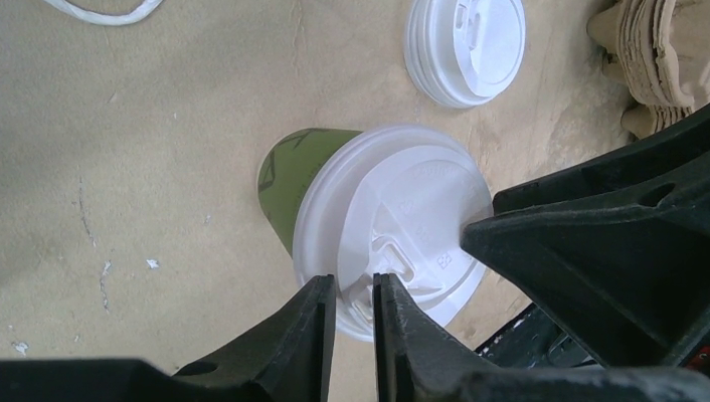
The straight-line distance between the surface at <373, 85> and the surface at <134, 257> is 6.7 in.
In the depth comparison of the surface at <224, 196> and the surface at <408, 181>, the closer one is the surface at <408, 181>.
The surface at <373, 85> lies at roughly 10.8 in from the camera.
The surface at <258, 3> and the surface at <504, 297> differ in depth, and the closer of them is the surface at <258, 3>.
